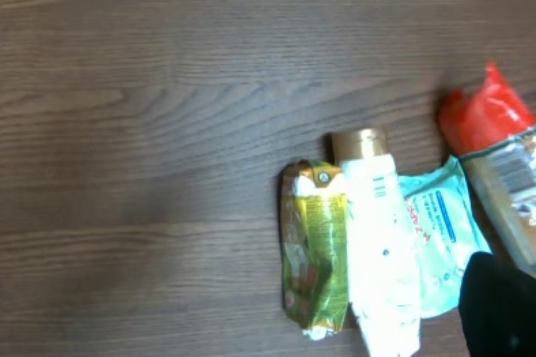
**Question:** If the gripper were to line up with the green packet at <312, 187>, would it shift left or right? Format: JSON
**Answer:** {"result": "right"}

**Question:** If the gripper were to line up with the barcode label at <509, 160>, would it shift left or right? Format: JSON
**Answer:** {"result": "right"}

**Question:** Along the gripper's pointing direction, would the green packet at <312, 187> lie beyond a 0.5 m advance? Format: JSON
**Answer:** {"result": false}

